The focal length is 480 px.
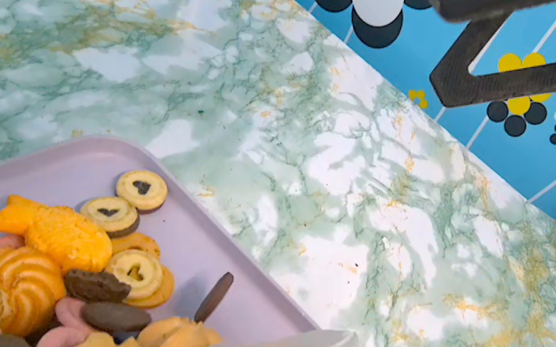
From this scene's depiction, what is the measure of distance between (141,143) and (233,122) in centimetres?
8.8

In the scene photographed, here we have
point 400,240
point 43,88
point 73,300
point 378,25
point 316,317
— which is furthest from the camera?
point 378,25

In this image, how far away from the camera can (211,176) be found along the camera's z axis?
378mm

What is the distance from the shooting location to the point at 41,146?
33.6 cm

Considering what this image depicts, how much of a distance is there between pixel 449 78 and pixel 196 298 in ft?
0.636

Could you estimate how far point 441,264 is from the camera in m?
0.409

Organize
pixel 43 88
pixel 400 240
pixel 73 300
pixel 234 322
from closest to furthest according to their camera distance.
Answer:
pixel 73 300 < pixel 234 322 < pixel 43 88 < pixel 400 240

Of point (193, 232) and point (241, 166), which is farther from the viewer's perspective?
point (241, 166)

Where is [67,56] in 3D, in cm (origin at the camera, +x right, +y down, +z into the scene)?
(-16.2, -8.6, 40.6)

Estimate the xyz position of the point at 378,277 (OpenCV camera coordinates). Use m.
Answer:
(0.082, 0.078, 0.369)

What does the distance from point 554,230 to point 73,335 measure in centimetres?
52.4

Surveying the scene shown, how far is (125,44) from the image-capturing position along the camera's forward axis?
0.448 meters

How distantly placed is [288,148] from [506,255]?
24.4 cm

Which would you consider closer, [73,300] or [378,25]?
[73,300]

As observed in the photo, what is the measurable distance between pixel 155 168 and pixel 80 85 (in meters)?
0.099

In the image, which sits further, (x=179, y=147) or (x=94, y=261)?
(x=179, y=147)

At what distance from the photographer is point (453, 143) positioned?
1.881 feet

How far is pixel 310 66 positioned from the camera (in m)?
0.558

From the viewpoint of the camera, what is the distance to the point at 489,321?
0.381m

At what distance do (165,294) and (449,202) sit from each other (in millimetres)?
317

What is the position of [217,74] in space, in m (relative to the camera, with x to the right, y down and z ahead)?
(-0.054, -0.088, 0.472)

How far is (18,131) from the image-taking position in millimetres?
338

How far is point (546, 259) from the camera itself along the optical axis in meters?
0.482
